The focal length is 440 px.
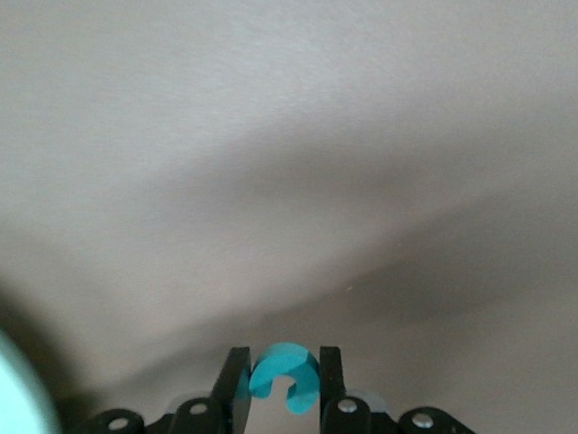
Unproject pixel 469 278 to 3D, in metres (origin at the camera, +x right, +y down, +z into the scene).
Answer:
(0.079, 0.027, 0.188)

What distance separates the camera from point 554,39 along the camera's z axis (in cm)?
16.7

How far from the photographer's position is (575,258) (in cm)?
18.4

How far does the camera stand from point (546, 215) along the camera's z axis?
0.595ft

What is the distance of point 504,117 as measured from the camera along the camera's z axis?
0.17 metres

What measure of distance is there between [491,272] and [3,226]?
0.21 m

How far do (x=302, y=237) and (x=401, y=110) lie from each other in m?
0.07

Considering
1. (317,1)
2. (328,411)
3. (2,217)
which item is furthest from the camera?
(2,217)

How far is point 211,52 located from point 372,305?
0.411 ft

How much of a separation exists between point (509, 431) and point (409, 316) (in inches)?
2.98

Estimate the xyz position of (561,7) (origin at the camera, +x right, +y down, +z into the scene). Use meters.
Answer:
(0.108, -0.083, 0.165)

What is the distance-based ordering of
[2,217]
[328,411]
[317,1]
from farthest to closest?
[2,217] > [317,1] > [328,411]

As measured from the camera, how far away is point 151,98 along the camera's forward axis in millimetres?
179

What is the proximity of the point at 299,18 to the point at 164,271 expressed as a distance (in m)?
0.12

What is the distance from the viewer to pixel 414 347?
0.20m

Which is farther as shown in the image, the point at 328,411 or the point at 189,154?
the point at 189,154

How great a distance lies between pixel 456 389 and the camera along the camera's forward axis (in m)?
0.20

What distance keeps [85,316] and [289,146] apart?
0.12 metres

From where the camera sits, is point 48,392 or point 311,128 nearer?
point 311,128

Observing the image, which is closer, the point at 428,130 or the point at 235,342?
the point at 428,130

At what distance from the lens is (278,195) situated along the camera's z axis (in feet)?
0.60

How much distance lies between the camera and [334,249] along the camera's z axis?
0.617 ft

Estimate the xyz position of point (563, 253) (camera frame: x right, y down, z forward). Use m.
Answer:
(0.119, 0.016, 0.184)
